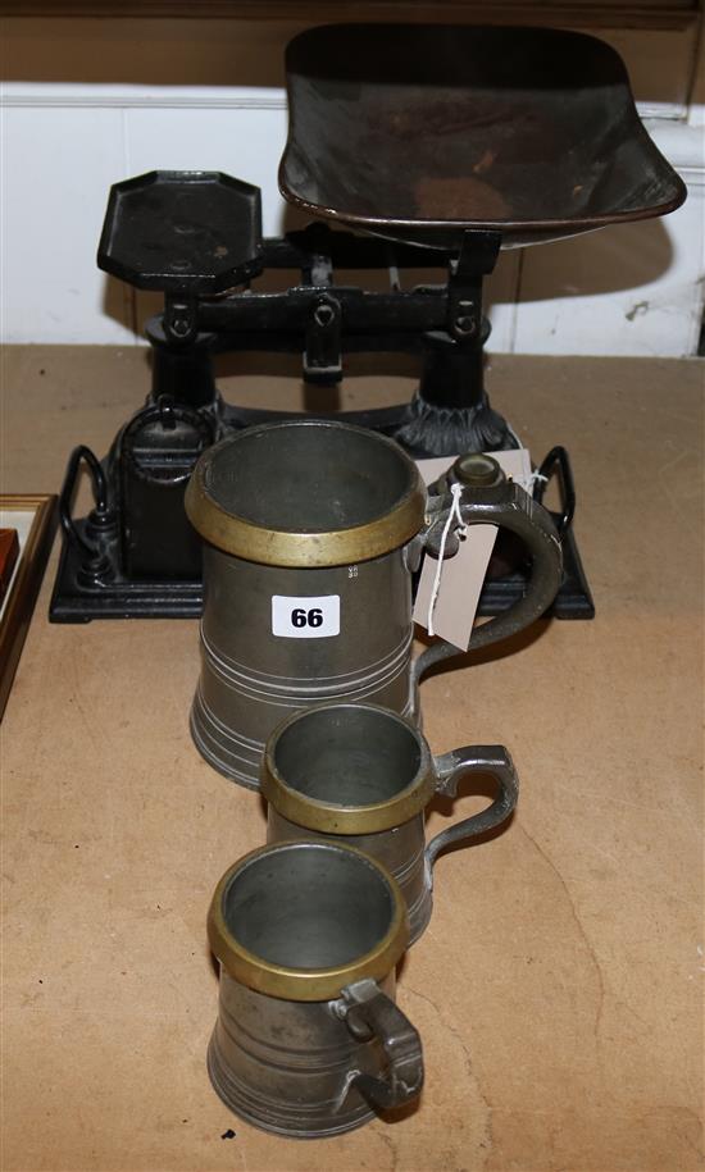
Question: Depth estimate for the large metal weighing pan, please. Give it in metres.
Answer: 1.5m

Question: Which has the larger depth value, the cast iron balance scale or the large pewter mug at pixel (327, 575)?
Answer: The cast iron balance scale

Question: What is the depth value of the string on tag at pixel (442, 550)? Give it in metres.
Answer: 1.3m

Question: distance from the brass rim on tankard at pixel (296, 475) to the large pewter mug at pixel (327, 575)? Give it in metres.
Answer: 0.1m

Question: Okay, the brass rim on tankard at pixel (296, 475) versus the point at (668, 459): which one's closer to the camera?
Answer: The brass rim on tankard at pixel (296, 475)

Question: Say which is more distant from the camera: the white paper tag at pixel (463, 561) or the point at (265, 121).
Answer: The point at (265, 121)

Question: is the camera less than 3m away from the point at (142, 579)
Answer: Yes

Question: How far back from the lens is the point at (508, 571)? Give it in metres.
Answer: 1.5m

